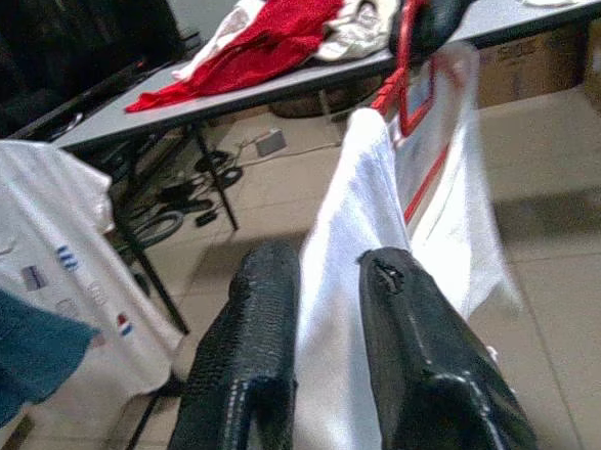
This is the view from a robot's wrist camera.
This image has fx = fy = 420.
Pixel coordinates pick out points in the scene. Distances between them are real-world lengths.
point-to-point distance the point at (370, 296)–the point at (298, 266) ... 1.6cm
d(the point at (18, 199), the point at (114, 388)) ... 44.9cm
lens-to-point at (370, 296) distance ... 8.2cm
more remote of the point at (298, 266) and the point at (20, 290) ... The point at (20, 290)
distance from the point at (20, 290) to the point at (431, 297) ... 87.0cm
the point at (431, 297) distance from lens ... 7.4cm
